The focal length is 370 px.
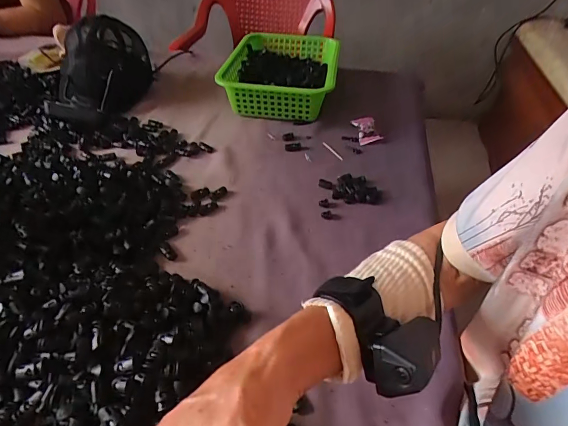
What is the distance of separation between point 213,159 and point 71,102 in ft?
0.921

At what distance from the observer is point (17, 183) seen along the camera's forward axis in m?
0.456

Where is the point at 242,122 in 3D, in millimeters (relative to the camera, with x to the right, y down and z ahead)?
(-81, -178, 732)

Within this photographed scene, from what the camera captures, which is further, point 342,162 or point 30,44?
point 30,44

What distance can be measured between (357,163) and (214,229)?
27.3cm

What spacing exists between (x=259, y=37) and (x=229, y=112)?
21.2 centimetres

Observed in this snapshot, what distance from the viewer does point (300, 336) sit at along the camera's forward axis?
0.233 metres

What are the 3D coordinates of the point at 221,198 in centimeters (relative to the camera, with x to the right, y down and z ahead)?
(-9.2, -2.1, 55.2)

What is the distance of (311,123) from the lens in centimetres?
72.8

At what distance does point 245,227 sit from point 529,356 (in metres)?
0.351

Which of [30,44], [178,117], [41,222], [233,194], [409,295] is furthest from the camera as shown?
[30,44]

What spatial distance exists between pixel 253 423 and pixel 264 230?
1.108 feet

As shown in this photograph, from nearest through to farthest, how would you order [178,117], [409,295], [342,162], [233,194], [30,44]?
[409,295], [233,194], [342,162], [178,117], [30,44]

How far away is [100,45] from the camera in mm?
792

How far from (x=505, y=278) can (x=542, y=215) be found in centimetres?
6.4

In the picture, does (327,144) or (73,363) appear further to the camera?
(327,144)

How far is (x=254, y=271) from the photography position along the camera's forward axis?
45.2 cm

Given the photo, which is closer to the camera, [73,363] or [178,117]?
[73,363]

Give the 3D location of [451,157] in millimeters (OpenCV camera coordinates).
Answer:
(716, -238, 1600)

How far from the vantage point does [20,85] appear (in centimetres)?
74.8

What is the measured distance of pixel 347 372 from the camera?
25.4cm

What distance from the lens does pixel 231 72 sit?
0.747 meters

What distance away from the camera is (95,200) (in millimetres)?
476
